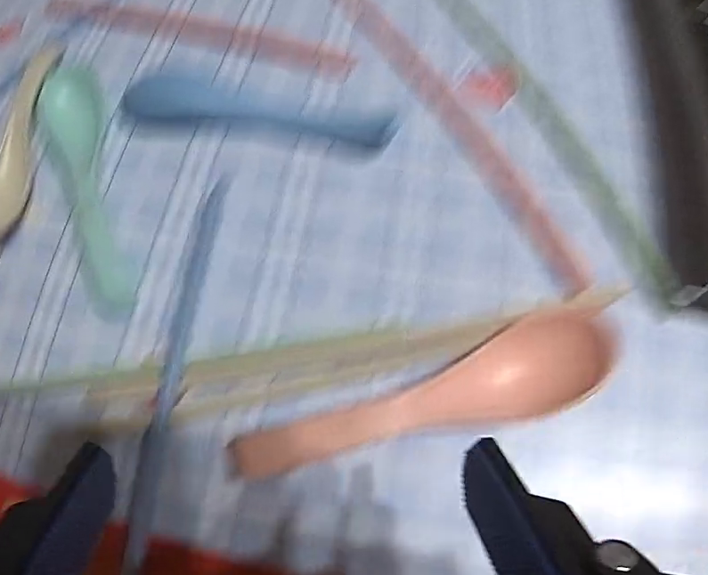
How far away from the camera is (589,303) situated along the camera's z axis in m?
0.209

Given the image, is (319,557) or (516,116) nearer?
(319,557)

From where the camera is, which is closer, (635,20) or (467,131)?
(467,131)

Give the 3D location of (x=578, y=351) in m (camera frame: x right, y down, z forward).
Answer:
(0.081, 0.022, 0.185)

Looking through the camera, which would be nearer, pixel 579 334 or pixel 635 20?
pixel 579 334

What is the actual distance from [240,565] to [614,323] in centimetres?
17.3

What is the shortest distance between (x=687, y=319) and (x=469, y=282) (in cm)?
10.0

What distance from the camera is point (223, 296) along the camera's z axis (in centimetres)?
21.9

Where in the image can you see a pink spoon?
(430,393)

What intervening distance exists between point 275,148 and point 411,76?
7.7 centimetres

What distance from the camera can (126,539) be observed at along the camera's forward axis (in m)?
0.184

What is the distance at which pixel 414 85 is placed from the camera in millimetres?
252

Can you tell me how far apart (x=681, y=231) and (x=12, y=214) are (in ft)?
1.035

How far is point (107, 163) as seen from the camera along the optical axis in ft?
0.816

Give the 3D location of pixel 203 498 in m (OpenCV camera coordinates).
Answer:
(-0.055, 0.080, 0.190)

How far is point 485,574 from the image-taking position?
175 millimetres

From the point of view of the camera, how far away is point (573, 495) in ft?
0.600

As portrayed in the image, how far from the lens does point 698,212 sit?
220mm
